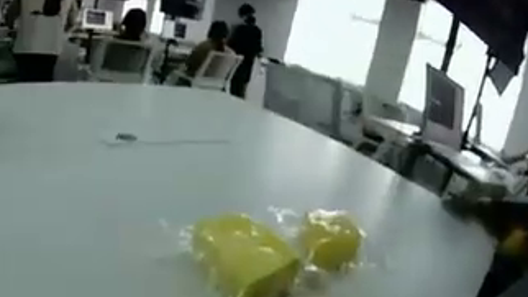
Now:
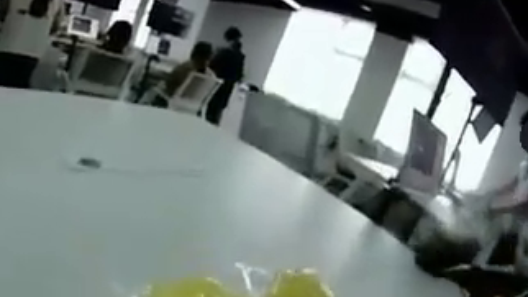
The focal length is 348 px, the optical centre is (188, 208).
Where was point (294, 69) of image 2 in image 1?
[313, 40]
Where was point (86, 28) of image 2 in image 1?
[100, 21]
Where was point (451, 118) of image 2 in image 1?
[467, 72]
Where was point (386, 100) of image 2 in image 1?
[406, 63]
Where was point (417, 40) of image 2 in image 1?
out of view
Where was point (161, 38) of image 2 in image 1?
[176, 22]
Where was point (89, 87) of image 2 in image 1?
[111, 76]
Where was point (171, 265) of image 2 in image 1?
[210, 213]
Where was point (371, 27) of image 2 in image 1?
out of view
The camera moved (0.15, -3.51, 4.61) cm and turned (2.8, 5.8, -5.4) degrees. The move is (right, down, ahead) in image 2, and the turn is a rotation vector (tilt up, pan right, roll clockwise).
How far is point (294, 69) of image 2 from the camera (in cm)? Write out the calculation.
In image 1: (313, 40)
Lens distortion: too large to triangulate
Depth ≈ 516.0 cm
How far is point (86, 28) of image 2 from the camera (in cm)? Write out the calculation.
In image 1: (100, 21)
Lens distortion: too large to triangulate
Depth ≈ 293.8 cm
